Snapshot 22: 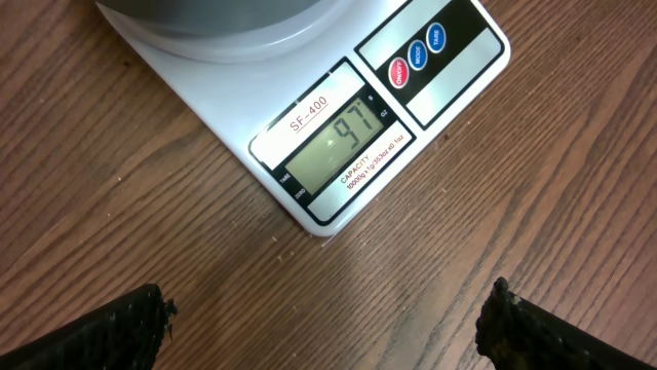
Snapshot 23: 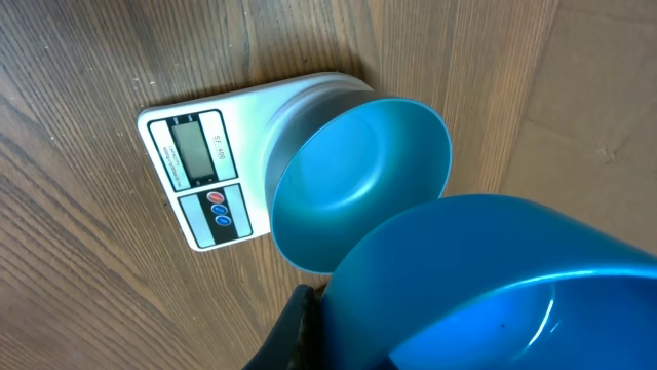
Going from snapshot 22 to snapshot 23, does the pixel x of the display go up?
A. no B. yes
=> A
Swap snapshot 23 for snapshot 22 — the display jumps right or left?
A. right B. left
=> A
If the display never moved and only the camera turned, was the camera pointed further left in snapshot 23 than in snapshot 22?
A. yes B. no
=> B
